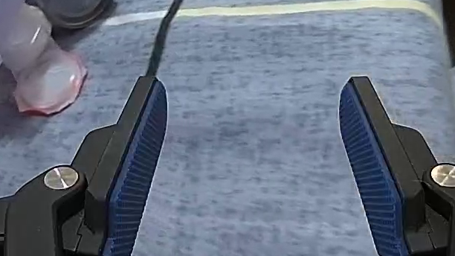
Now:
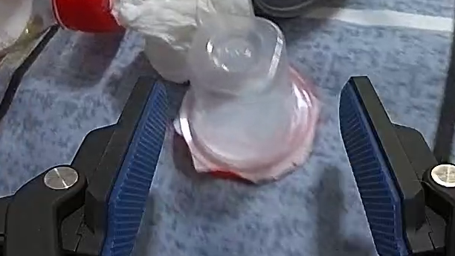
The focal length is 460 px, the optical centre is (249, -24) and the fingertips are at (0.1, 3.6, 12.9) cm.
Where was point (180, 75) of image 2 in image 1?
[17, 68]
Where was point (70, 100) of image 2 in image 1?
out of view
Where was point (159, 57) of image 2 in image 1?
[8, 61]
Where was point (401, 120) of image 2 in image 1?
[127, 70]
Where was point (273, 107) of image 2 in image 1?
[60, 75]
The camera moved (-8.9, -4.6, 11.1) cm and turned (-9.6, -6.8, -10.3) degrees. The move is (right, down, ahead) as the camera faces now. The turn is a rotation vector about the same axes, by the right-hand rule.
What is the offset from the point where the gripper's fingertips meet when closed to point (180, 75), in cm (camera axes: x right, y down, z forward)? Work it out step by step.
In image 1: (17, 68)
Lens distortion: large, but it has little effect on this depth
With the camera's turn undone = (17, 68) rotated by (9.6, 6.8, 10.3) degrees = (79, -48)
Shift in y = -48 − 75 = -123 px
Pixels from centre = -48 − (-24) = -24 px
Depth = (focal length × move down − pixels from centre × move ahead) / shift = (460 × (-4.6) − (-24) × 11.1) / (-123) = (-2116 − (-266.4)) / (-123) = -1849.6 / (-123) = 15.0 cm
Right of the camera = (x − centre x) × depth / focal length = (180 − 249) × 15.0 / 460 = -2.2 cm
Down from the camera = (y − centre y) × depth / focal length = (75 − (-24)) × 15.0 / 460 = 3.2 cm
Offset = (right, down, depth) − fingertips = (-2.2, 3.2, 15.0) − (0.1, 3.6, 12.9) = (-2.3, -0.4, 2.1) cm
Would the fingertips close on that exact spot? no
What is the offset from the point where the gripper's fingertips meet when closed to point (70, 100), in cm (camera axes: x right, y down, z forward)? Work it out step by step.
In image 1: out of view, so can't triangulate
Estimated depth ≈ 16.0 cm
Right of the camera ≈ -6.8 cm
Down from the camera ≈ 4.7 cm
Offset = (right, down, depth) − fingertips = (-6.8, 4.7, 16.0) − (0.1, 3.6, 12.9) = (-6.9, 1.1, 3.1) cm
Would the fingertips close on that exact spot? no
